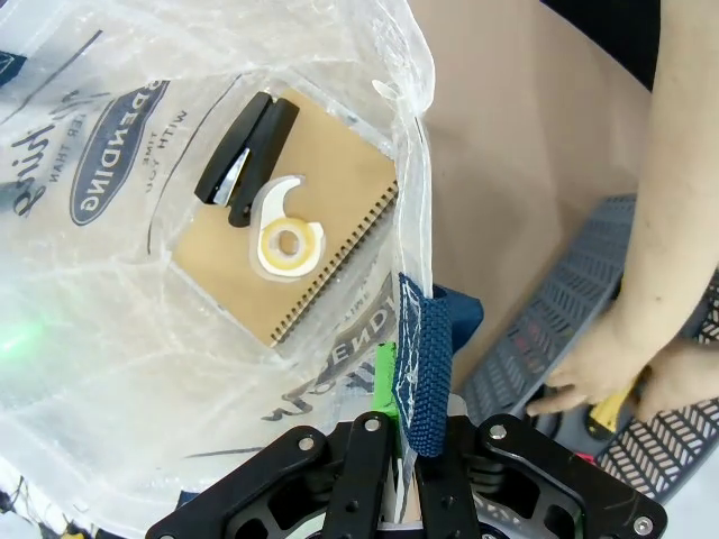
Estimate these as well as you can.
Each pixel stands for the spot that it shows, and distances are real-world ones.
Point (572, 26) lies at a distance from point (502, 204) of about 20.6 cm.
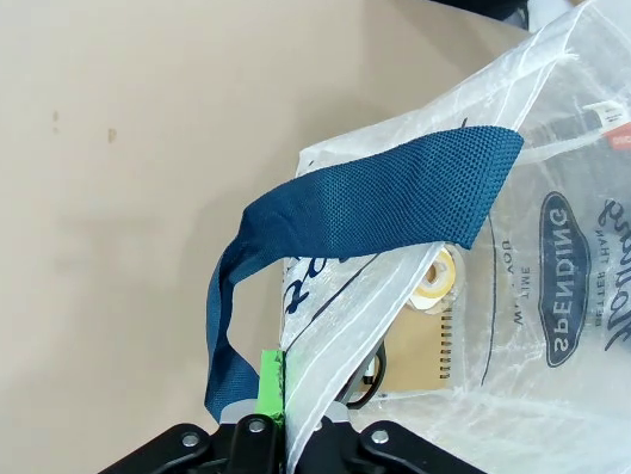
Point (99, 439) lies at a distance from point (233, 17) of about 42.2 cm.
